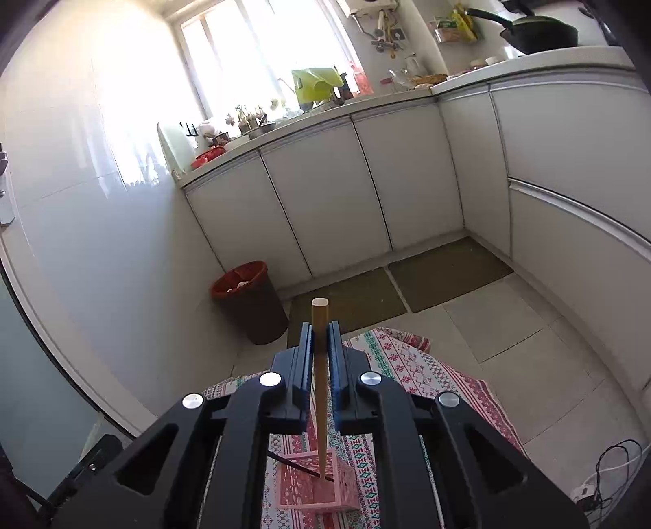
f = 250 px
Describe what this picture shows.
A black gripper holds an upright stick over a small pink container on a patterned cloth, in a kitchen with pale cabinets, a tiled floor, two mats and a bin.
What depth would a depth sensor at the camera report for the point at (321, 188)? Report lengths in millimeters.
999
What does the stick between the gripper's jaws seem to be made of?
It seems to be made of wood.
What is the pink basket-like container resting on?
A patterned cloth
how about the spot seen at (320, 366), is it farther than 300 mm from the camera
no
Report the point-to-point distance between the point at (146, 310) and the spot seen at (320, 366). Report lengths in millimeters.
711
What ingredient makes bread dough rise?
Yeast
